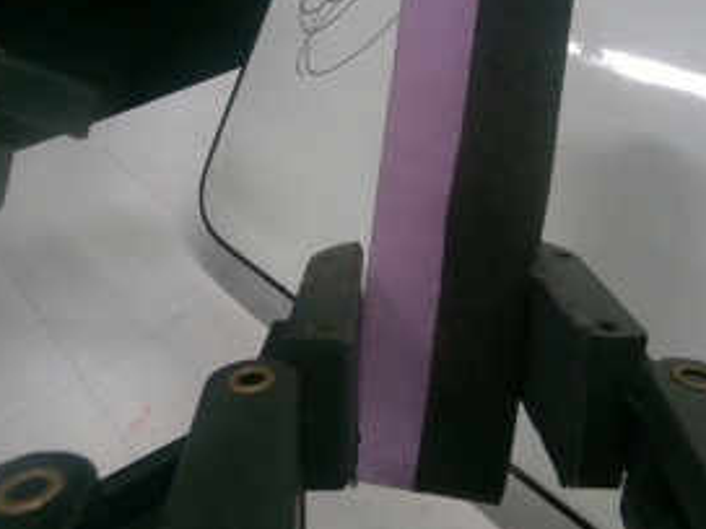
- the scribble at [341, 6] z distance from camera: 24.9 cm
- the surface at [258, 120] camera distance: 27.7 cm
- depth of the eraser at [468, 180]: 8.9 cm
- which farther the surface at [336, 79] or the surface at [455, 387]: the surface at [336, 79]
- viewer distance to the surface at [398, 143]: 9.1 cm
